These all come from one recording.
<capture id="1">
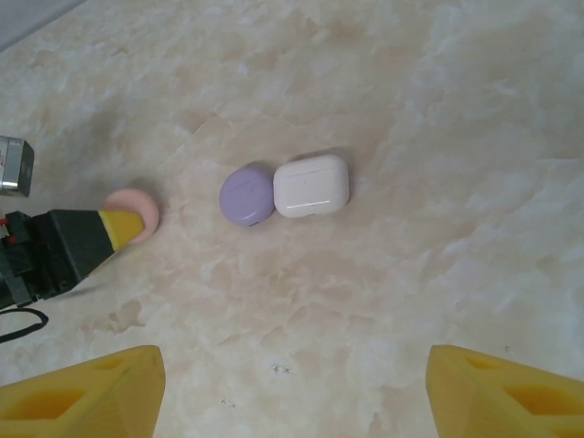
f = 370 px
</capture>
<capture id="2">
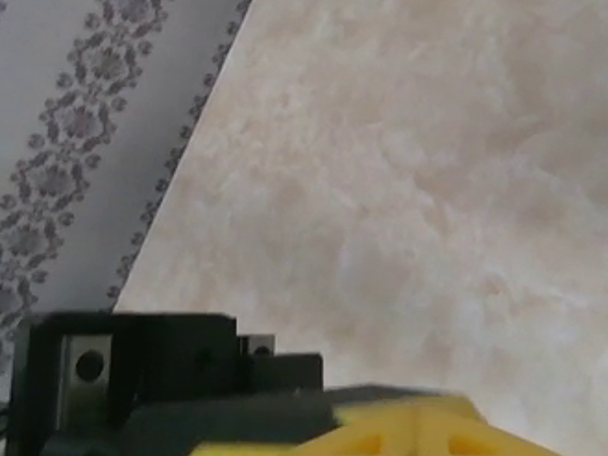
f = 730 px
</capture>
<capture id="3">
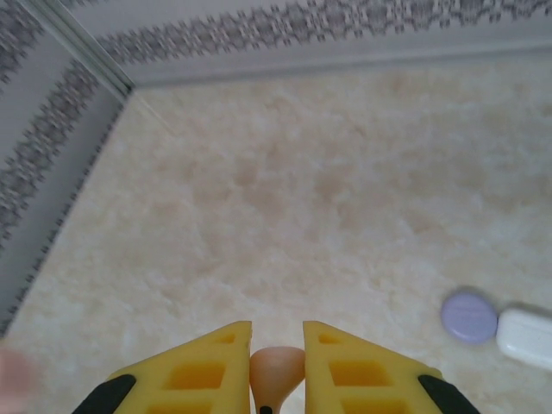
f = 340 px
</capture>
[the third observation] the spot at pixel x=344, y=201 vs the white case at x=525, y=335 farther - The spot at pixel x=344, y=201.
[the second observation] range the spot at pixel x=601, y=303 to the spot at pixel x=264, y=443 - 30.7 centimeters.
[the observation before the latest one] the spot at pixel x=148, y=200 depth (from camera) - 77.6 centimeters.
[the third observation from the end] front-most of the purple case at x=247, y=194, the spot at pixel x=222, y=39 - The purple case at x=247, y=194.
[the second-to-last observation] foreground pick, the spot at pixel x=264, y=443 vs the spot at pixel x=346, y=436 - The spot at pixel x=346, y=436.
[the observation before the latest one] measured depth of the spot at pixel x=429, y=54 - 51.1 centimeters.
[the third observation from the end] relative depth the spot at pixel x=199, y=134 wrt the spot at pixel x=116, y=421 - 29.1 centimeters.
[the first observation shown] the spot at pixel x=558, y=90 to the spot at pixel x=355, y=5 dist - 17.9 centimeters.
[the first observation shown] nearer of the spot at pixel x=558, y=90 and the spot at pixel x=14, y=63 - The spot at pixel x=558, y=90.
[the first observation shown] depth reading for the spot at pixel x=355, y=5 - 32.8 centimeters.
